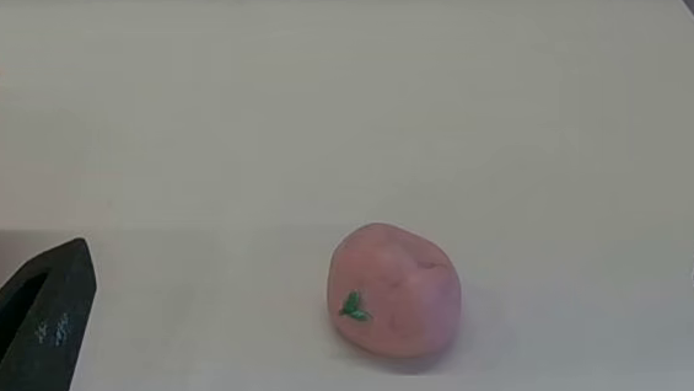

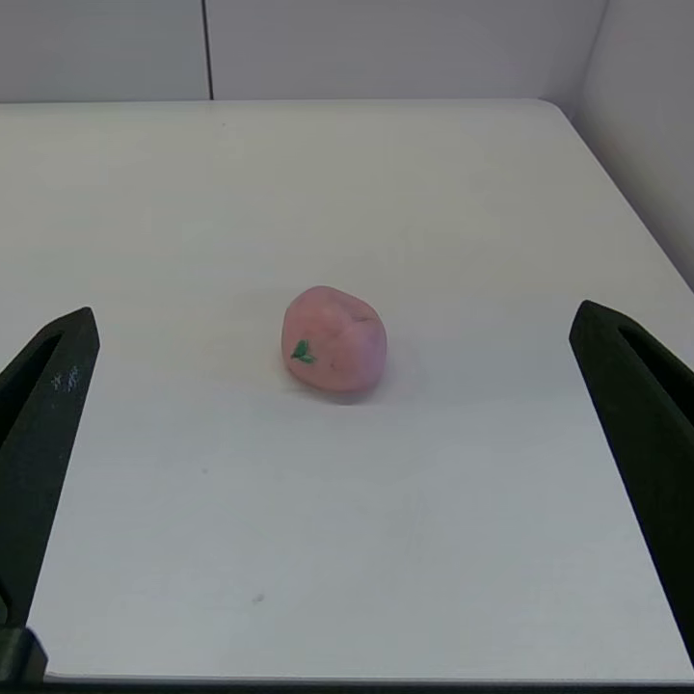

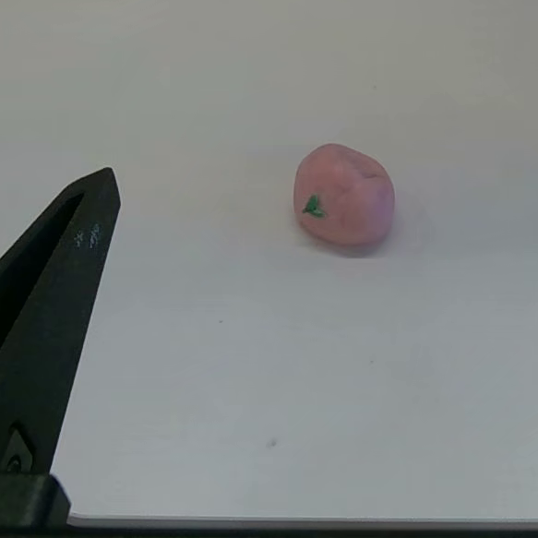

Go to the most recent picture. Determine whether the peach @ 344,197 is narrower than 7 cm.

yes

